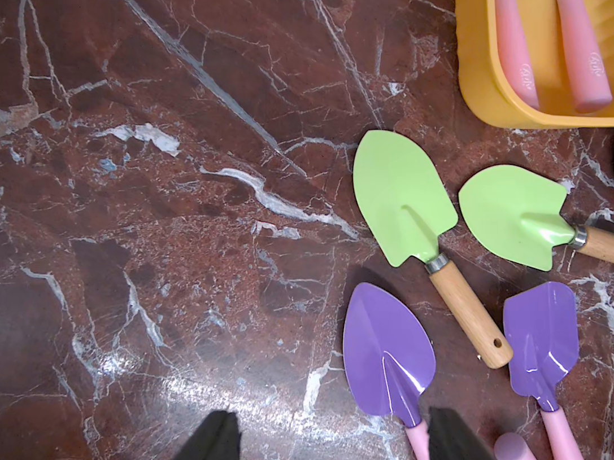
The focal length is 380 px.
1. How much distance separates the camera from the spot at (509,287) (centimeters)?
31.5 centimeters
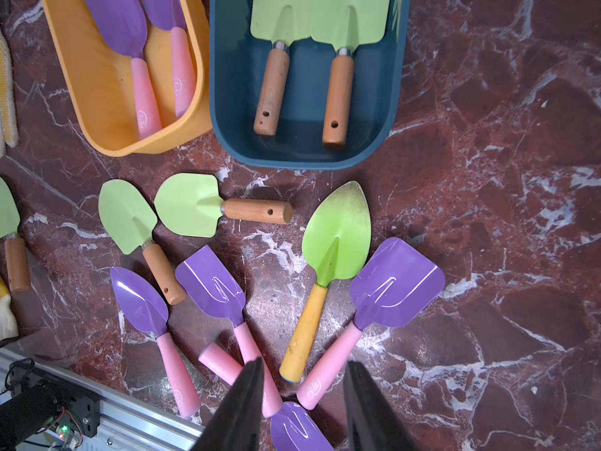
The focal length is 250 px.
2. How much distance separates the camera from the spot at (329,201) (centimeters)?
26.8 centimeters
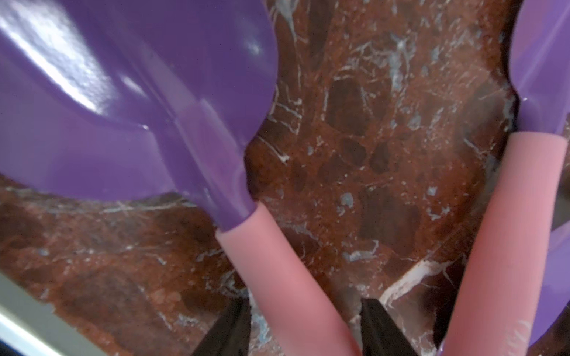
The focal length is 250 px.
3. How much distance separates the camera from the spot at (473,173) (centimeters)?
9.9 centimeters
